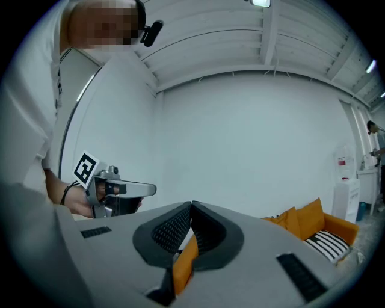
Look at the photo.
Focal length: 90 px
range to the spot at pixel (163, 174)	112 cm
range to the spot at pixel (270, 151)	81 cm
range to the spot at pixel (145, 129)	113 cm
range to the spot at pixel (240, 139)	94 cm
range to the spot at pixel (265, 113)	89 cm
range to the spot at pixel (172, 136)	119 cm
